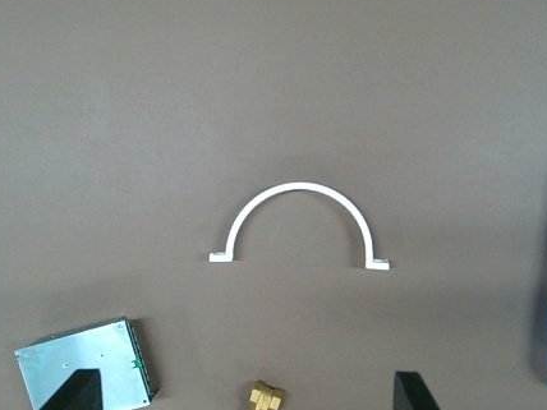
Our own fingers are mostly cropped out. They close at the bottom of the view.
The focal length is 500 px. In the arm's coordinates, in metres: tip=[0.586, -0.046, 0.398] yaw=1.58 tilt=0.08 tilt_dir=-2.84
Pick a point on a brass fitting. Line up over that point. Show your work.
Brass fitting: at (265, 397)
Spot straight below the gripper: (278, 260)
Offset right in the picture ≈ -0.017 m
Offset up in the picture ≈ -0.153 m
Picture right, in the arm's axes = (cos(yaw), sin(yaw)) = (cos(1.58), sin(1.58)) = (-0.009, 1.000)
Picture up, in the arm's axes = (-sin(yaw), cos(yaw)) = (-1.000, -0.009)
Move = offset right * picture right + offset up * picture up = -0.017 * (-0.009, 1.000) + (-0.153) * (-1.000, -0.009) = (0.153, -0.016) m
New position = tip + move = (0.586, -0.046) + (0.153, -0.016) = (0.739, -0.062) m
Length of the move = sqrt(0.153^2 + (-0.016)^2) = 0.154 m
Lined up before the move (within 0.02 m)? 0.154 >= 0.02, so no
